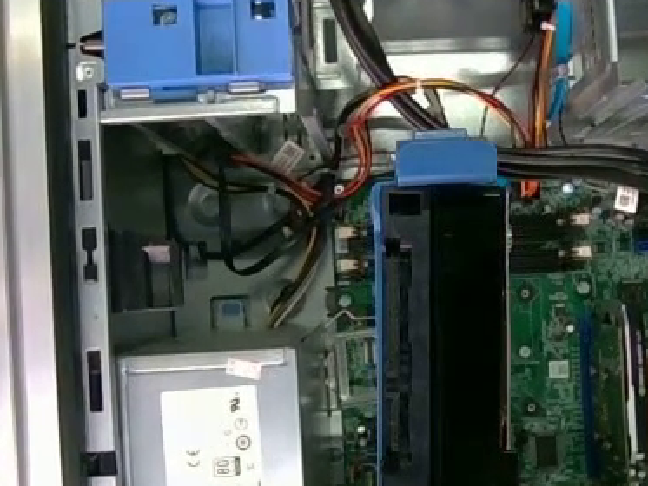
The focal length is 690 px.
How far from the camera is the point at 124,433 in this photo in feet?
1.026

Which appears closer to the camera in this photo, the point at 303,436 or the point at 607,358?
the point at 303,436

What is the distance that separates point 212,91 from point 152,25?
37 millimetres

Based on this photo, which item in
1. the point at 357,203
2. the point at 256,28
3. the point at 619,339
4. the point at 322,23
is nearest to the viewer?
the point at 256,28

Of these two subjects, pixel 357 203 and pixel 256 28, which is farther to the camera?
pixel 357 203

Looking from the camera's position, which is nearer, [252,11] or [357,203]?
[252,11]

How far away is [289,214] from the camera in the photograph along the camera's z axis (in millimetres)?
453

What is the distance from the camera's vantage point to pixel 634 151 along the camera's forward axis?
1.204 feet

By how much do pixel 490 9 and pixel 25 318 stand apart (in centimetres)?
38.1

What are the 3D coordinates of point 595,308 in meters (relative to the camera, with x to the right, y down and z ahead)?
(0.170, 0.041, 0.415)

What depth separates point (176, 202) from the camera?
1.531 feet

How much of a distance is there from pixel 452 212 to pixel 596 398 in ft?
1.080

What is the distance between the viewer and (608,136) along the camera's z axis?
426 mm

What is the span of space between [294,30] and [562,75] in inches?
6.55

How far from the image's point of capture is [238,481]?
0.309 metres

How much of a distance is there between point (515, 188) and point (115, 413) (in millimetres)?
260

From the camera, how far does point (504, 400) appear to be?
4.90 inches

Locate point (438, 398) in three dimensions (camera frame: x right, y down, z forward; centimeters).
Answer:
(2.1, 2.9, 12.5)

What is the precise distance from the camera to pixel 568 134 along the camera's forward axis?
1.342ft

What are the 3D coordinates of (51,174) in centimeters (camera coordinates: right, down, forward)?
(-11.5, -2.9, 30.8)

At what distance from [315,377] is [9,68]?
308mm

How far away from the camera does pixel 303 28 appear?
35.8 cm

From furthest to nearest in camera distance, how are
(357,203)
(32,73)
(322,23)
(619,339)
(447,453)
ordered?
(32,73) > (357,203) > (322,23) > (619,339) > (447,453)
